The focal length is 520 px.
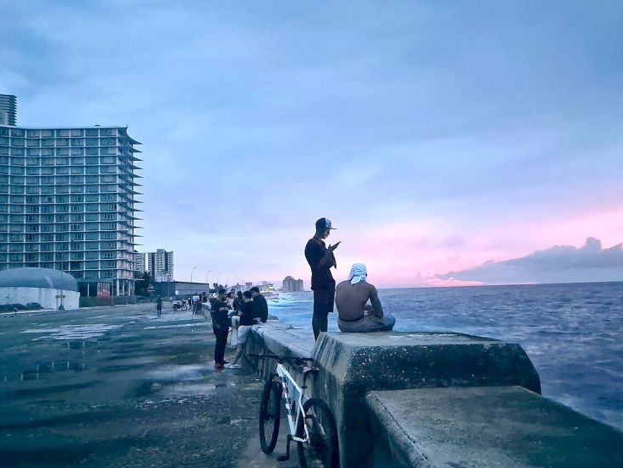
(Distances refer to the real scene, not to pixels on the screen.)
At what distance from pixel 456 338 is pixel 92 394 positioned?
20.4 ft

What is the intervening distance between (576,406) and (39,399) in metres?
11.5

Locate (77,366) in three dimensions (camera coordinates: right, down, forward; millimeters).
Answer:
(-5151, 2906, 11312)

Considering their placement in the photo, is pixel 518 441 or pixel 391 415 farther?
pixel 391 415

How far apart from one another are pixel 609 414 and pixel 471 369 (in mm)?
10648

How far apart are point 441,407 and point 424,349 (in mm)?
511

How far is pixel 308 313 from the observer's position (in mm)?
58169

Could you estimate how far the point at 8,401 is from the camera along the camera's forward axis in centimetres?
759

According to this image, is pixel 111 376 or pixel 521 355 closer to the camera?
pixel 521 355

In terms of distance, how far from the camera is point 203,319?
3117cm

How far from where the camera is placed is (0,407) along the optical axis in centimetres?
718

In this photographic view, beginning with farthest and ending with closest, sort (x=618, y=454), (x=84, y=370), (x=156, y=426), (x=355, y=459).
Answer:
(x=84, y=370), (x=156, y=426), (x=355, y=459), (x=618, y=454)

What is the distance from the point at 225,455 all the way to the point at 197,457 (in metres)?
0.25

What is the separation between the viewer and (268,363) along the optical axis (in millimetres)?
8504

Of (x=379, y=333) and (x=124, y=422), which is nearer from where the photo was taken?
(x=379, y=333)

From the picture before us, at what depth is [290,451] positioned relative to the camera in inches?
192

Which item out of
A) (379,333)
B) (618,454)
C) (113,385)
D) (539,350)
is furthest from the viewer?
(539,350)

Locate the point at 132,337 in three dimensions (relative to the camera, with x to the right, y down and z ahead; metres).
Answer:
(-6.68, 3.86, 19.24)

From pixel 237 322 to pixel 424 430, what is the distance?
11.2 metres

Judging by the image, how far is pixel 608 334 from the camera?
28.5 meters

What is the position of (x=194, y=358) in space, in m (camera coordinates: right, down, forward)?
(-2.72, 2.88, 11.98)

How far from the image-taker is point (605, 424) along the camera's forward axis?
101 inches

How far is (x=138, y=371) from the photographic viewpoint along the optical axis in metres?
10.1
